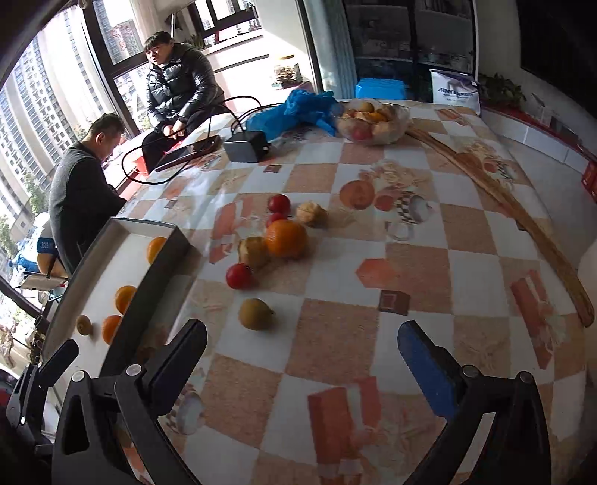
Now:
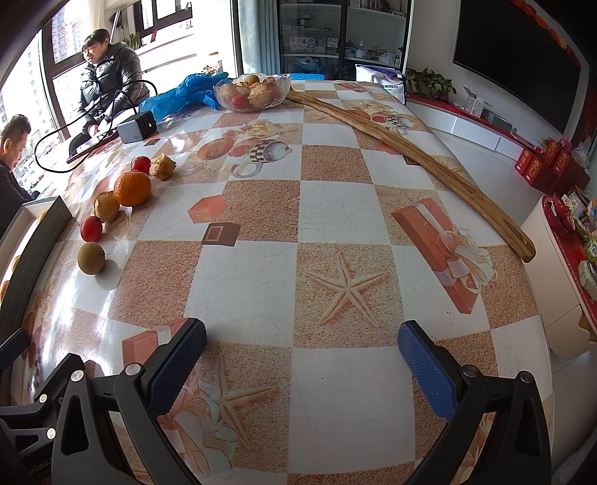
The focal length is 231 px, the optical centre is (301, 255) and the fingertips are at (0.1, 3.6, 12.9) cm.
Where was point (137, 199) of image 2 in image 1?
[296, 251]
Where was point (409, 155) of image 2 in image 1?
[520, 220]
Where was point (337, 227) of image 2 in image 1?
[477, 299]
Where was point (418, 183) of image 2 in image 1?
[527, 253]
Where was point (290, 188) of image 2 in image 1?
[441, 257]
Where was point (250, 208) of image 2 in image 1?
[415, 278]
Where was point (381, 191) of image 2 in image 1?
[504, 263]
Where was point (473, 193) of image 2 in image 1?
[562, 265]
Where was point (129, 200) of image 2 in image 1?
[288, 251]
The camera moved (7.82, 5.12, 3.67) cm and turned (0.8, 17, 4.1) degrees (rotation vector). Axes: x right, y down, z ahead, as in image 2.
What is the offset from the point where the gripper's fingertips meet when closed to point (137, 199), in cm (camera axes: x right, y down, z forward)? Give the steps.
Match in image 1: (296, 251)
Lens distortion: too large to triangulate
Estimated depth ≈ 16.0 cm
Right of the camera ≈ -14.3 cm
Down from the camera ≈ -4.9 cm
From the fingertips = (right, down, depth) - fingertips = (-14.3, -4.9, 16.0) - (0.1, 3.6, 12.9) = (-14.4, -8.5, 3.1) cm
If I closed now, would that point be between the fingertips? no
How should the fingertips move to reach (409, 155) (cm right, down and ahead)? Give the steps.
Match in image 1: (520, 220)
Lens distortion: noticeable, but triangulation still works here
Corrected for the turn = (520, 220) rotated by (-0.8, -17, -4.1) degrees = (414, 219)
Disparity in y = 219 - 155 = 64 px
Pixels from centre = 219 - 255 = -36 px
Depth = (focal length * move down - pixels from centre * move ahead) / disparity = (231 * 5.12 - (-36) * 3.67) / 64 = (1182.72 - (-132.12)) / 64 = 1314.84 / 64 = 20.5 cm
Right of the camera ≈ 11.3 cm
Down from the camera ≈ -10.4 cm
From the fingertips = (right, down, depth) - fingertips = (11.3, -10.4, 20.5) - (0.1, 3.6, 12.9) = (11.2, -14.0, 7.6) cm
If I closed now, would that point be between the fingertips? no
